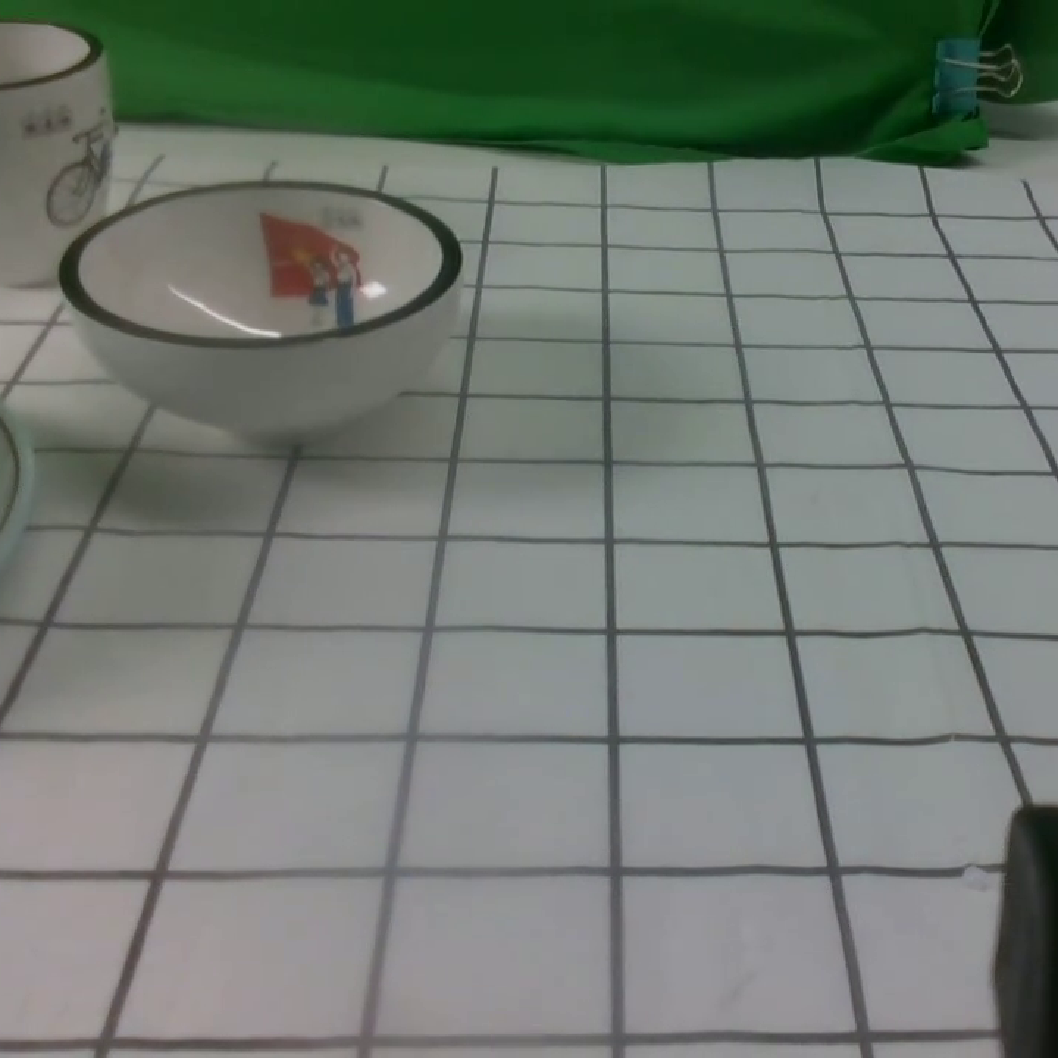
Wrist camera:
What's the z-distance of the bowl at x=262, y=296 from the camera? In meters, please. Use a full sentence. Along the camera's viewing axis, the bowl at x=262, y=296 is 0.439 meters out.
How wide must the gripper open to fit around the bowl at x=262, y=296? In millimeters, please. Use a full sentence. The true width of the bowl at x=262, y=296 is 106 millimeters.
